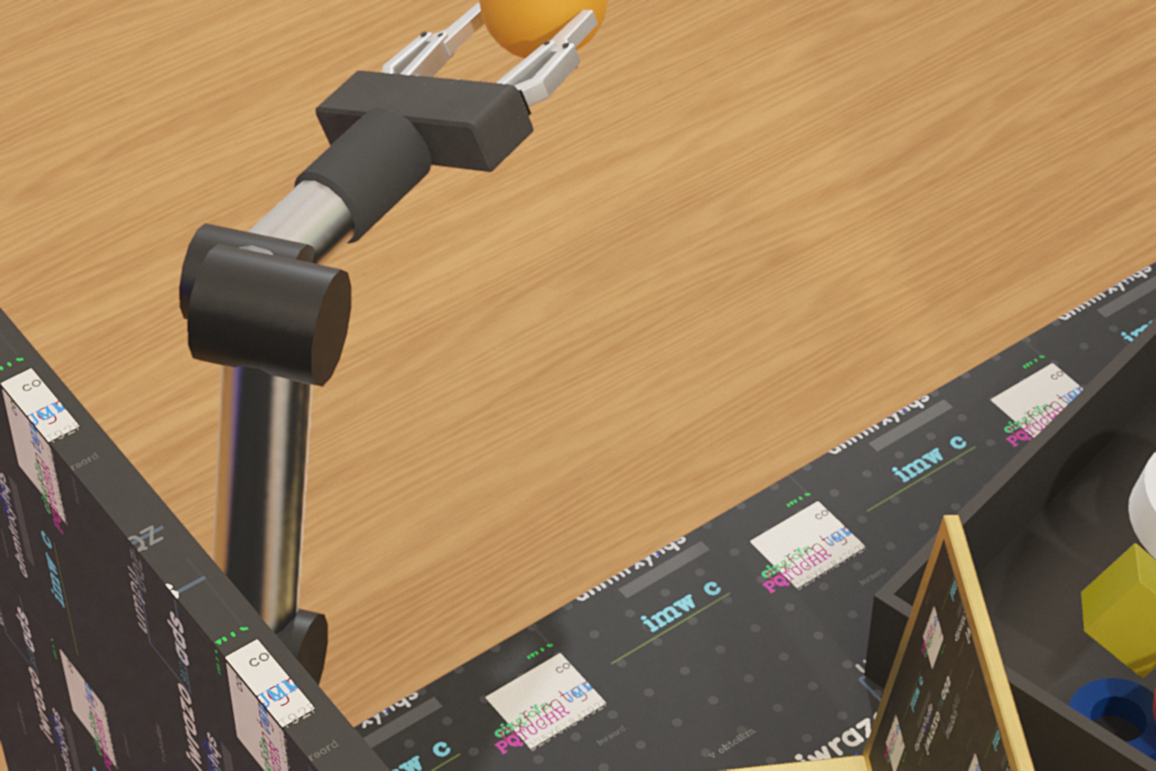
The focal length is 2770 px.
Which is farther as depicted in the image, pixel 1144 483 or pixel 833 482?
pixel 833 482

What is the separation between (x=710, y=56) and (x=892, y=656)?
5.938 feet

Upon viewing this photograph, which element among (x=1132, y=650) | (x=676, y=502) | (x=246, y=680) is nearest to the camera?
(x=246, y=680)

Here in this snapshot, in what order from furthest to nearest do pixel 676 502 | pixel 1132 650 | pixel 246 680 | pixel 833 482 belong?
1. pixel 676 502
2. pixel 833 482
3. pixel 1132 650
4. pixel 246 680

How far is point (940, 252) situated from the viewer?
3.09m

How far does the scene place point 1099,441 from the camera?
5.658 feet

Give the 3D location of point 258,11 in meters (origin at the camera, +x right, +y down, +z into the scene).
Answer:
(-0.388, -0.455, 3.369)

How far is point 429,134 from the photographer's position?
164.0cm

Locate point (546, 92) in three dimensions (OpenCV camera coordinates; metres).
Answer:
(-0.019, -0.175, 1.653)

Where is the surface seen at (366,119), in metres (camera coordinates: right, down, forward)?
(-0.125, -0.157, 1.642)

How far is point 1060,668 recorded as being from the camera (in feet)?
5.32

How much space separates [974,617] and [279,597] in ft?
1.13

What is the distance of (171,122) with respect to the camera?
3231 mm

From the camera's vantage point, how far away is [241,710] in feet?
3.31

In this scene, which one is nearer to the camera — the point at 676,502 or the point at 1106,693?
the point at 1106,693

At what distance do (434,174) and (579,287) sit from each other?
0.806ft

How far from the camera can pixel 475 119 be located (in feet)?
5.29

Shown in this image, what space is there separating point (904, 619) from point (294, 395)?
41.4 centimetres

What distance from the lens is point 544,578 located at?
9.080 ft

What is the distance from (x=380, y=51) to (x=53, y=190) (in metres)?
0.43

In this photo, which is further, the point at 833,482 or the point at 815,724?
the point at 833,482

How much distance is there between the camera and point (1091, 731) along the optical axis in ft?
4.93

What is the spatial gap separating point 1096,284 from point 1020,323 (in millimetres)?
108
